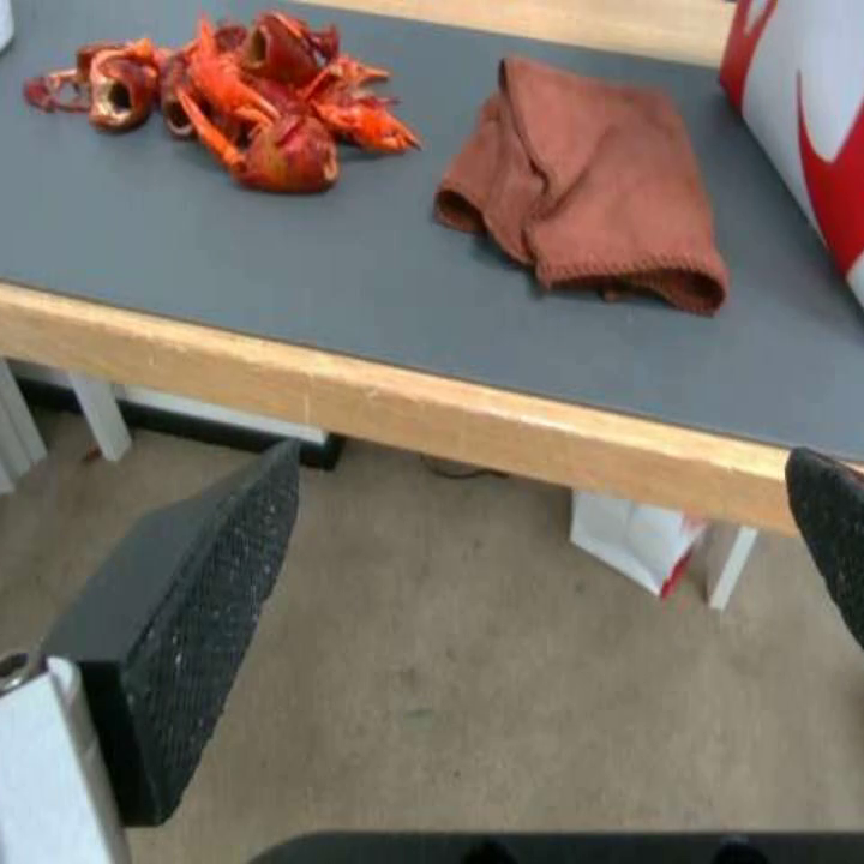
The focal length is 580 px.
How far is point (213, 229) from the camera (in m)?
0.273
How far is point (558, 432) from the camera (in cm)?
21.5
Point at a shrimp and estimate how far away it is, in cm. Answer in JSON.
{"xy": [238, 95], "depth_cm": 30.1}
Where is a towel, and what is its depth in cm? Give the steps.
Pixel: (586, 179)
Edges: (456, 154), (712, 215)
Apparent size = sqrt((712 - 456)^2 + (215 - 154)^2) = 263 px
True size: about 13.1 cm
Depth = focal length * true size / apparent size = 580 * 13.1 / 263 = 28.9 cm
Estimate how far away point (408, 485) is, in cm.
117.3
